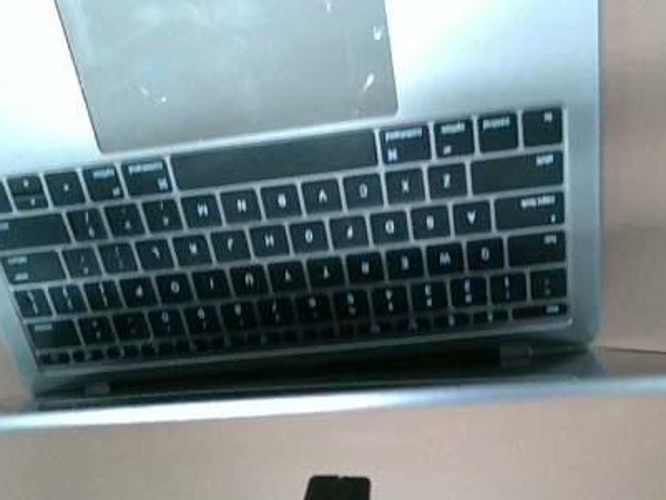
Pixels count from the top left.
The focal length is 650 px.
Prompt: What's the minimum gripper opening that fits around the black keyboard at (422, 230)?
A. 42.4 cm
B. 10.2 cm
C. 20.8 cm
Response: B

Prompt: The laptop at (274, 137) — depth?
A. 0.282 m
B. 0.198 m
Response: A

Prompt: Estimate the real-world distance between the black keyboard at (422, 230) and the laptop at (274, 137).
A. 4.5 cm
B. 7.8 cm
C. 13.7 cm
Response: B

